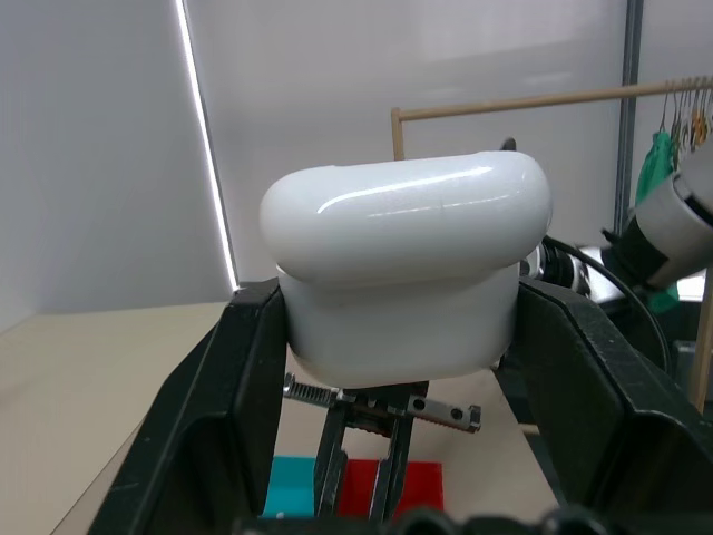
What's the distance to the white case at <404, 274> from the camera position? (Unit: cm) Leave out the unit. 8.1
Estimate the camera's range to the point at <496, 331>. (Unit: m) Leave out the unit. 0.092
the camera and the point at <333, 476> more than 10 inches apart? No.
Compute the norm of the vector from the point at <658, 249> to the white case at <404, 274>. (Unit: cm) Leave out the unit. 30.6
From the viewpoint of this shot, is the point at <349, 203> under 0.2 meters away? Yes.
